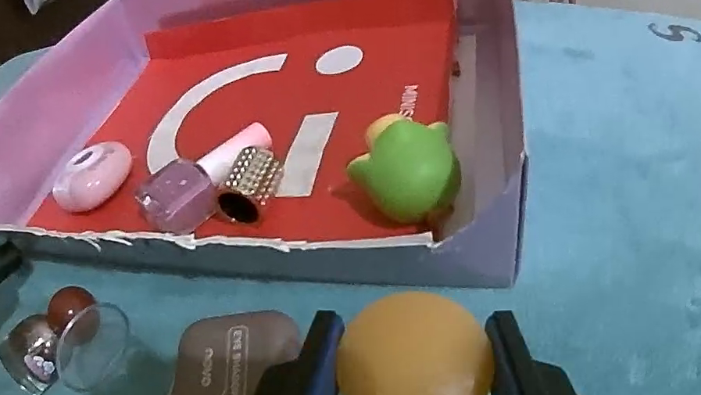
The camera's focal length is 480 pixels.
Operator: A horizontal line sweeps down the photo from the top edge. Which of the green toy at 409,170 or the orange disc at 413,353 does it touch first?
Robot: the green toy
Operator: A robot ignoring depth compares the image sizes of the green toy and the orange disc. Would it overestimate or underestimate the true size of the green toy relative to the orange disc?
Robot: underestimate
Operator: Which direction, left or right, would you tug the box at 9,163 to get it nearer the middle of the image?
Robot: right
